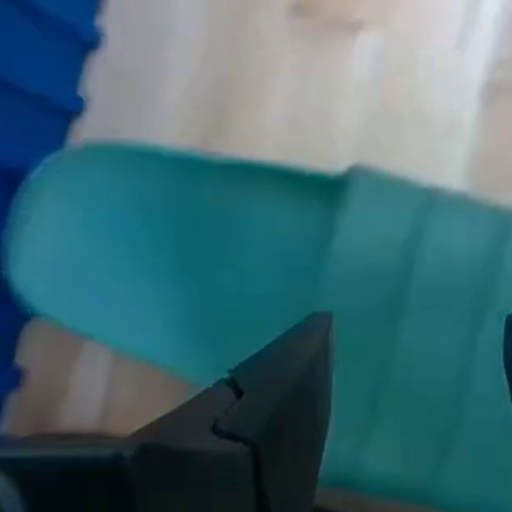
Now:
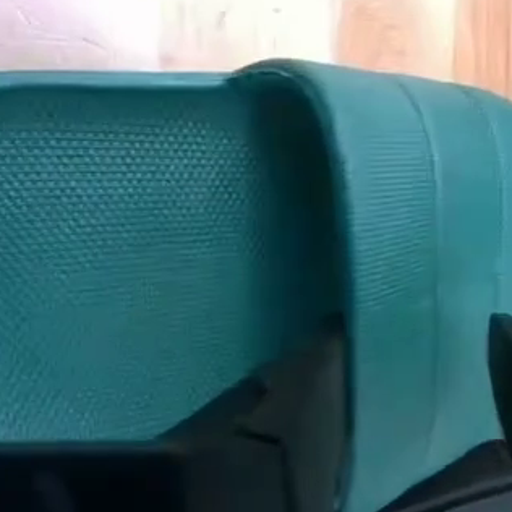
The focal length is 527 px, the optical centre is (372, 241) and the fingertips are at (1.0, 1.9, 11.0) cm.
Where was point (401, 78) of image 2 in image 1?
[441, 194]
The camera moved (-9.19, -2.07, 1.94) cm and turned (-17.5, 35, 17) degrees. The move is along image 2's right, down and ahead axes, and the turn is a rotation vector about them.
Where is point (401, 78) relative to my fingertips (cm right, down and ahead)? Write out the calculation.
In image 1: (441, 194)
Lens distortion: small
With the camera's turn undone = (441, 194) rotated by (17.5, -35, -17) degrees = (39, 33)
Shift in x = 39 - 401 = -362 px
Pixels from centre = 39 - 372 = -333 px
Depth = (focal length * move right - pixels from centre * move ahead) / shift = (527 * (-9.19) - (-333) * 1.94) / (-362) = (-4843.13 - (-646.02)) / (-362) = -4197.11 / (-362) = 11.6 cm
Right of the camera = (x - centre x) * depth / focal length = (401 - 372) * 11.6 / 527 = 0.6 cm
Down from the camera = (y - centre y) * depth / focal length = (78 - 241) * 11.6 / 527 = -3.6 cm
From the fingertips = (right, down, depth) - fingertips = (0.6, -3.6, 11.6) - (1.0, 1.9, 11.0) = (-0.4, -5.5, 0.6) cm
Between the fingers? no
